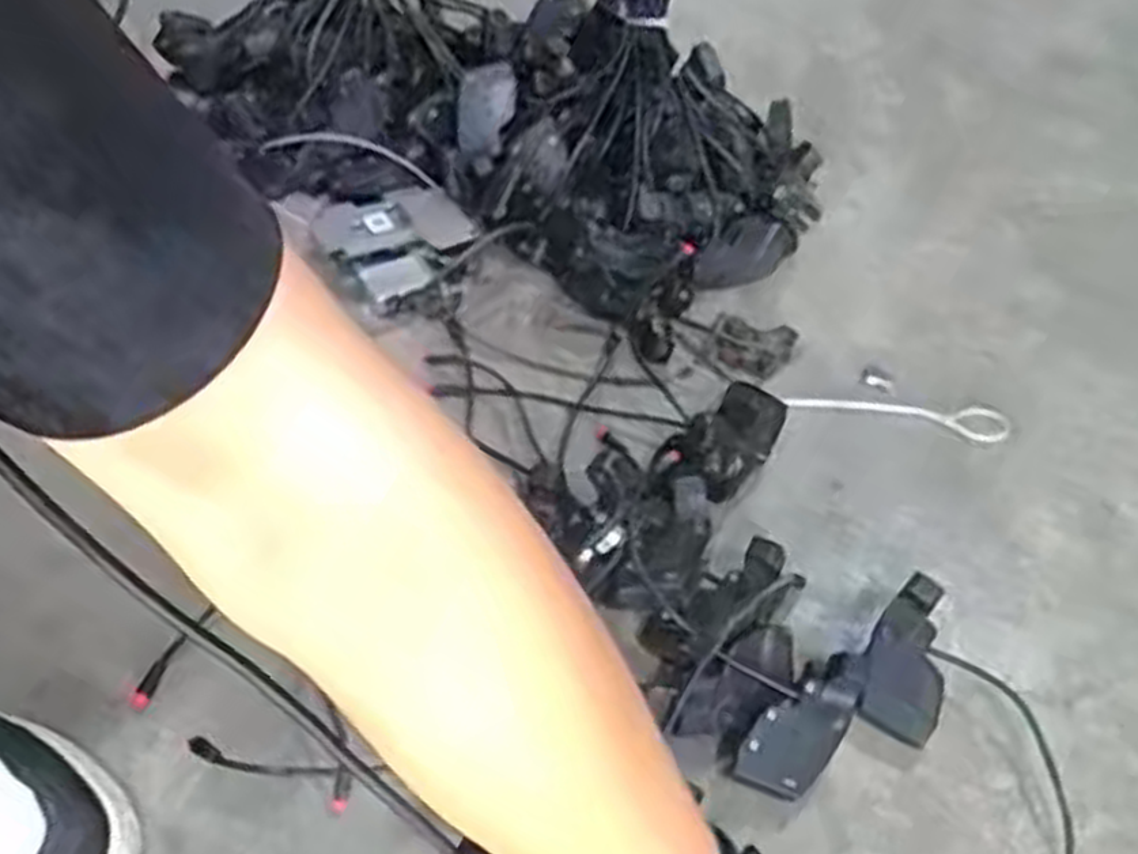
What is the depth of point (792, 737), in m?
0.49
